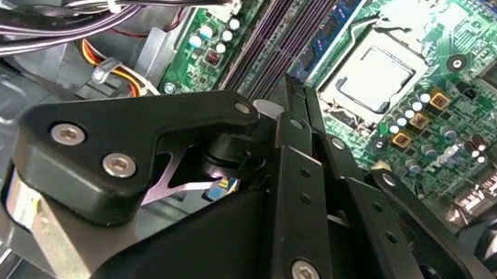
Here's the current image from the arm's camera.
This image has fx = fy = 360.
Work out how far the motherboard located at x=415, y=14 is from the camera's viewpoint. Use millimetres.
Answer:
I'd estimate 213 mm.
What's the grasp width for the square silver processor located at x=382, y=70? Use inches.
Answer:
Something like 2.2 in.
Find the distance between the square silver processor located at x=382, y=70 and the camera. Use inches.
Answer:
Its depth is about 9.0 in.
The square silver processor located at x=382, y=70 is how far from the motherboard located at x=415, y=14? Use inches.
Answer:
Just about 1.5 in.
